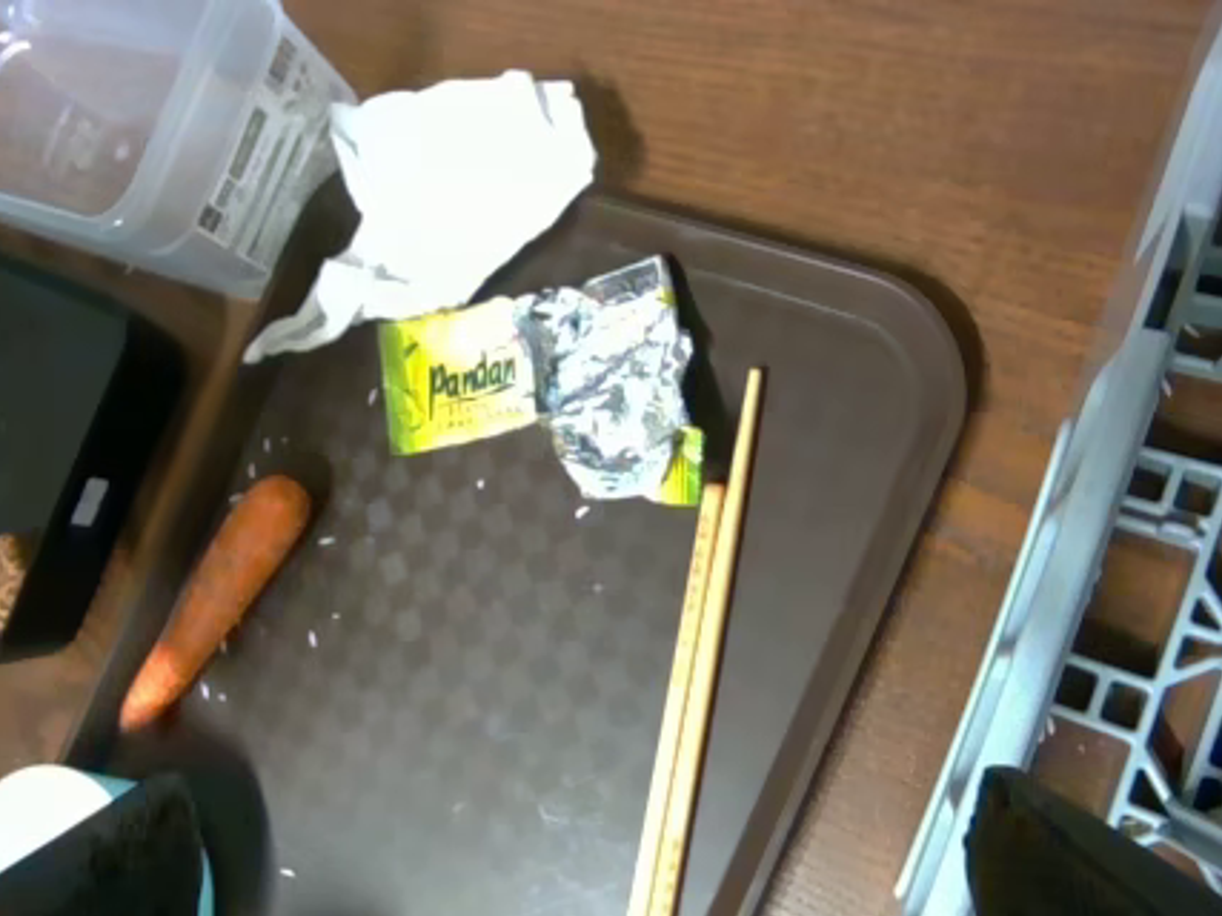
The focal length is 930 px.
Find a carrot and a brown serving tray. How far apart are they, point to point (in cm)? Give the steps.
Carrot: at (264, 528), depth ≈ 38.8 cm
Brown serving tray: at (416, 757), depth ≈ 36.6 cm
Difference in the image plane ≈ 11.2 cm
Depth difference = 38.8 − 36.6 = 2.2 cm
Total distance = √(difference in the image plane² + depth difference²) = √(11.2² + 2.2²) = 11.4 cm
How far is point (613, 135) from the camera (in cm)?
39.1
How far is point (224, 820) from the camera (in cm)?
39.4
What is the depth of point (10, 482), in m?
0.481
